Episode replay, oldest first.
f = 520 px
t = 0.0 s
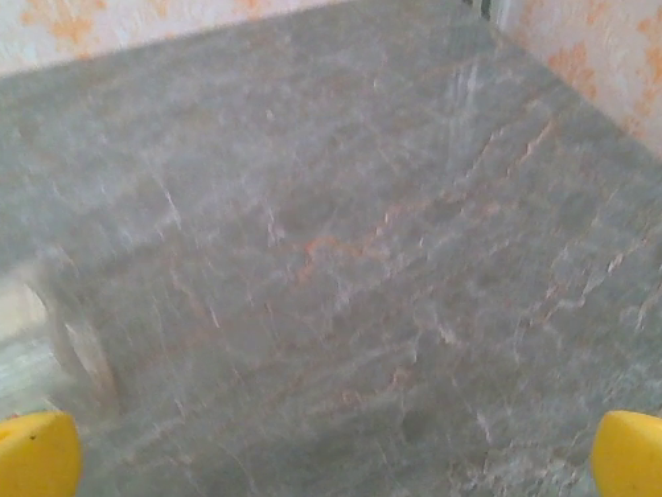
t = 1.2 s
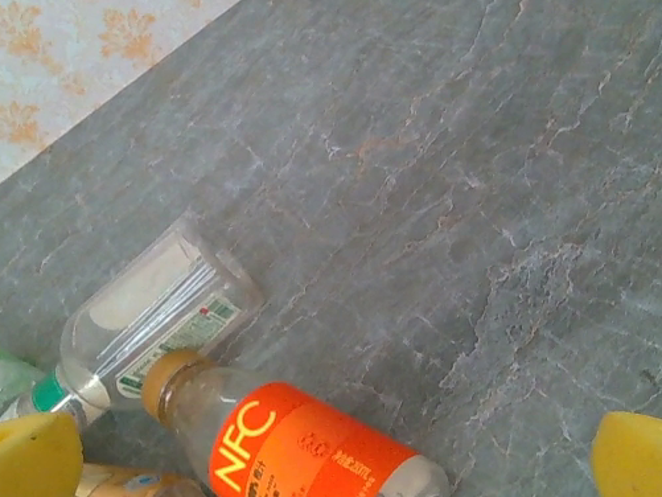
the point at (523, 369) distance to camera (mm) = 238
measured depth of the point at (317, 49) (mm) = 411
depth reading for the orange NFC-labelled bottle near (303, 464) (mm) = 197
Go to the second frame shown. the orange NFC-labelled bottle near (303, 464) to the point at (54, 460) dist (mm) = 125
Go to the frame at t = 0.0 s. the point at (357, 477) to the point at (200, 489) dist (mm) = 59
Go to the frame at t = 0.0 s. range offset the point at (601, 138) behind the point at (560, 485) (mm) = 122
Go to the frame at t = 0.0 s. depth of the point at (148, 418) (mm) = 211
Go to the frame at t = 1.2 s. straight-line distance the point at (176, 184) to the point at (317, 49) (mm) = 156
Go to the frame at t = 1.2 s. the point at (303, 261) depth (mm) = 320
